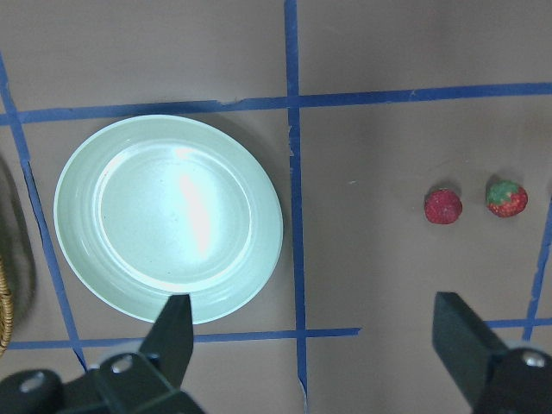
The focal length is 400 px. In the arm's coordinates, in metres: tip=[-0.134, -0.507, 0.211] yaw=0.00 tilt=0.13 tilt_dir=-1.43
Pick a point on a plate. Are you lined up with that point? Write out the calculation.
Plate: at (167, 210)
Where the gripper would land: (295, 171)
Offset right in the image ≈ -0.116 m
Offset up in the image ≈ -0.032 m
Image right, in the arm's axes = (cos(yaw), sin(yaw)) = (cos(0.00), sin(0.00)) = (1.000, 0.000)
Image up, in the arm's axes = (-sin(yaw), cos(yaw)) = (0.000, 1.000)
Move = offset right · image right + offset up · image up = -0.116 · (1.000, 0.000) + (-0.032) · (0.000, 1.000) = (-0.116, -0.032) m
Target = tip + move = (-0.134, -0.507) + (-0.116, -0.032) = (-0.250, -0.539) m
Distance to move = √((-0.116)² + (-0.032)²) = 0.120 m
Lined up (within 0.02 m)? 0.120 ≥ 0.02, so no
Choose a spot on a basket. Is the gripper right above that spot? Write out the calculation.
Basket: at (6, 302)
Where the gripper would land: (295, 171)
Offset right in the image ≈ -0.262 m
Offset up in the image ≈ -0.105 m
Image right, in the arm's axes = (cos(yaw), sin(yaw)) = (cos(0.00), sin(0.00)) = (1.000, 0.000)
Image up, in the arm's axes = (-sin(yaw), cos(yaw)) = (0.000, 1.000)
Move = offset right · image right + offset up · image up = -0.262 · (1.000, 0.000) + (-0.105) · (0.000, 1.000) = (-0.262, -0.105) m
Target = tip + move = (-0.134, -0.507) + (-0.262, -0.105) = (-0.396, -0.612) m
Distance to move = √((-0.262)² + (-0.105)²) = 0.282 m
Lined up (within 0.02 m)? 0.282 ≥ 0.02, so no
